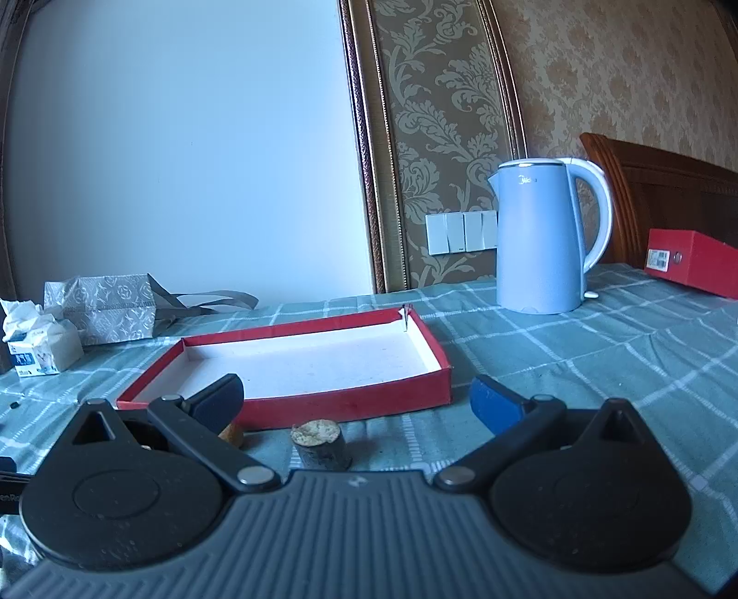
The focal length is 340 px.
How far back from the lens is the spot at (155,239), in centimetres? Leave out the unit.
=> 78.8
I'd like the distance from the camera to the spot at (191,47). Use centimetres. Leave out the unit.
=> 67.4
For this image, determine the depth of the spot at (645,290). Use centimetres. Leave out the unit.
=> 46.3
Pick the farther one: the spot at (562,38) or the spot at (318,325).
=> spot at (562,38)
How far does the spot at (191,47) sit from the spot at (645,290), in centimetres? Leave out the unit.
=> 119.6
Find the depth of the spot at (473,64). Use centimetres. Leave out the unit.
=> 65.9
